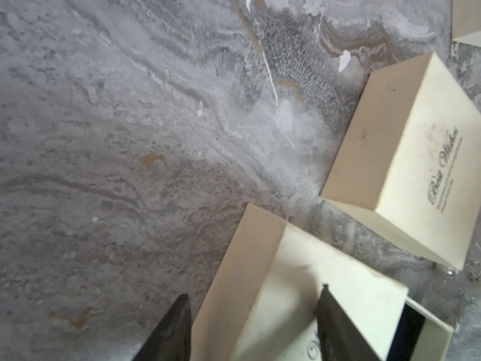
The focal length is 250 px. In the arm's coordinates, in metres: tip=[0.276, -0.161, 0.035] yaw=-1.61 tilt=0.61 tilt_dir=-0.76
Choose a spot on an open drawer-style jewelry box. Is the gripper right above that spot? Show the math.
Open drawer-style jewelry box: at (292, 318)
Going straight down, the gripper lands at: (253, 302)
Gap right in the image: about 0.010 m
Gap up in the image: about -0.002 m
Image right, in the arm's axes = (cos(yaw), sin(yaw)) = (cos(-1.61), sin(-1.61)) = (-0.039, -0.999)
Image up, in the arm's axes = (-sin(yaw), cos(yaw)) = (0.999, -0.039)
Move = gap right * image right + gap up * image up = 0.010 * (-0.039, -0.999) + (-0.002) * (0.999, -0.039) = (-0.002, -0.010) m
Target = tip + move = (0.276, -0.161) + (-0.002, -0.010) = (0.274, -0.171) m
Distance to move = sqrt((-0.002)^2 + (-0.010)^2) = 0.010 m
Lined up (within 0.02 m)? 0.010 < 0.02, so yes
